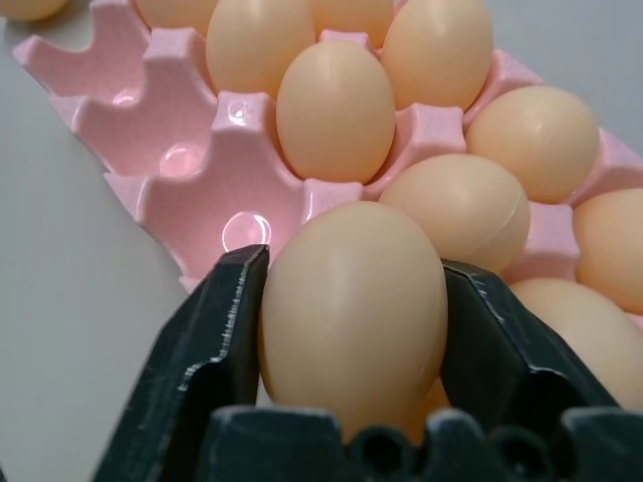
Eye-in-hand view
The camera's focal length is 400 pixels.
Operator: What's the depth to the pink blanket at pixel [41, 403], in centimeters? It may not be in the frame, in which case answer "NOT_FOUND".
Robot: NOT_FOUND
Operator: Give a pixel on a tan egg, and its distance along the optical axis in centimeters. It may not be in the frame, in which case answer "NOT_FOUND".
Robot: [352, 311], 7.0 centimetres
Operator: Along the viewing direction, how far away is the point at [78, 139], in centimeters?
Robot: Approx. 13.9 centimetres
